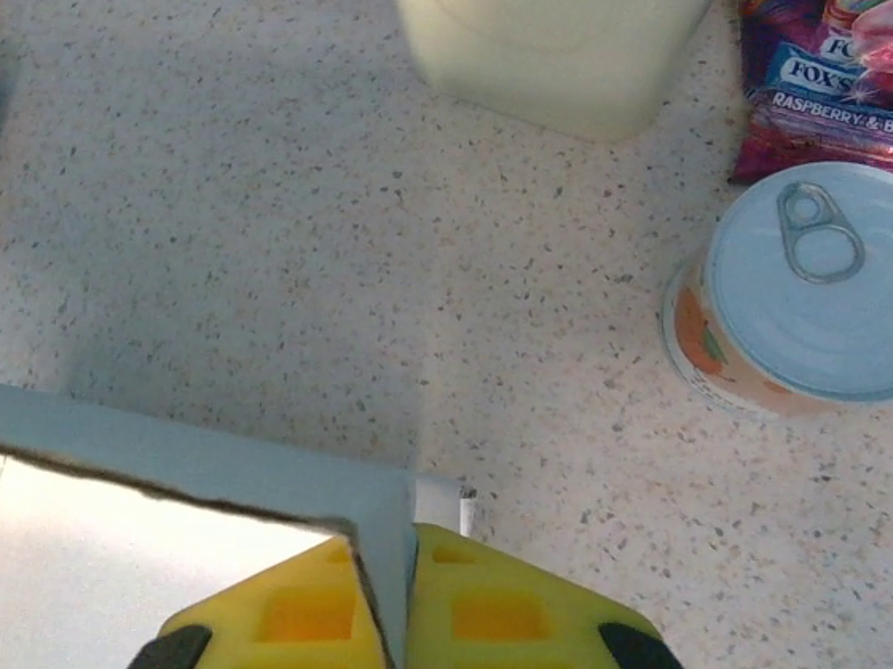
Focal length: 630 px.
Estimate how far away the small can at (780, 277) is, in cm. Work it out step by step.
Actual size ≈ 7.8 cm
Edges: (780, 172), (780, 414)
Size in pixels = 414 - 172 = 242 px
Distance from the camera = focal length · actual size / size in pixels = 630 · 7.8 / 242 = 20.3 cm
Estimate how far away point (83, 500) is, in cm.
24.8
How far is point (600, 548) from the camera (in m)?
0.234
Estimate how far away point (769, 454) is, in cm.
23.2
